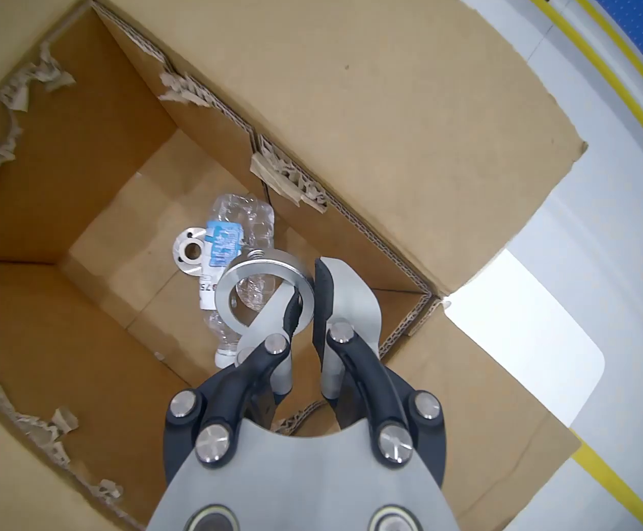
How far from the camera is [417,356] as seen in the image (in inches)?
5.74

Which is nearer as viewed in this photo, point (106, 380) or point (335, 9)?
point (335, 9)

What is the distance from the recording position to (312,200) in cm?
16.2

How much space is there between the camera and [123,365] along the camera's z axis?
23.3cm

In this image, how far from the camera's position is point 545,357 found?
1.077ft

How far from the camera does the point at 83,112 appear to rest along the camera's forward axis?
17.9 centimetres

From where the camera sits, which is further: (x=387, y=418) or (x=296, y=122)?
(x=296, y=122)

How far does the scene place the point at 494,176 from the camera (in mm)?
135

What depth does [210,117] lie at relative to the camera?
0.179m

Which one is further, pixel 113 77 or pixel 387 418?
pixel 113 77

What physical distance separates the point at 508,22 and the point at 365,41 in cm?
160.0

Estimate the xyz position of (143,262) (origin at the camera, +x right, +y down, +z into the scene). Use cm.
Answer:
(-21.1, -0.2, 28.6)

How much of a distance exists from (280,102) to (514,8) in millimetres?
1734

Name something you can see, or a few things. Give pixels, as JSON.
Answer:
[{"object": "ring", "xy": [224, 293]}]

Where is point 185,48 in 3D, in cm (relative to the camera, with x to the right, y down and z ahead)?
(-8.1, -12.9, 13.5)

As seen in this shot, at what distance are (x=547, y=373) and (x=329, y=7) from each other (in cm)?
47.2

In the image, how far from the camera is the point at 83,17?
0.132 metres

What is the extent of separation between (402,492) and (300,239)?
265mm
